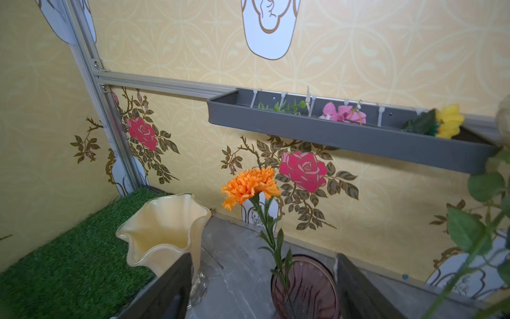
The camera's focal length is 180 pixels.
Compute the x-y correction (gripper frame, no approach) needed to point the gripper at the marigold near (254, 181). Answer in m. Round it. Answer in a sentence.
Aligning the claw with the marigold near (254, 181) in gripper coordinates takes 0.01 meters to the left and 0.03 meters down.
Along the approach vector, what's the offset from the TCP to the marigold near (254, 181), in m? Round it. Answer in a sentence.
Depth-wise, along the approach, the marigold near (254, 181) lies in front of the fingers by 0.12 meters.
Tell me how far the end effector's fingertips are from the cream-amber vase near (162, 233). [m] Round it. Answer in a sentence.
The distance separating the cream-amber vase near (162, 233) from the fingertips is 0.35 meters.
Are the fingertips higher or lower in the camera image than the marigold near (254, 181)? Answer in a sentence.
In the camera image, the fingertips appear lower than the marigold near (254, 181).
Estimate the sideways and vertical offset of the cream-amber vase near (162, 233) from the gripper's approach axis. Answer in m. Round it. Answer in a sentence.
The in-plane displacement from the gripper axis to the cream-amber vase near (162, 233) amounts to 0.20 meters to the left and 0.20 meters down.
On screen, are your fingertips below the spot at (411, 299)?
No.
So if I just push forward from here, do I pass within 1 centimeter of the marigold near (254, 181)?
no
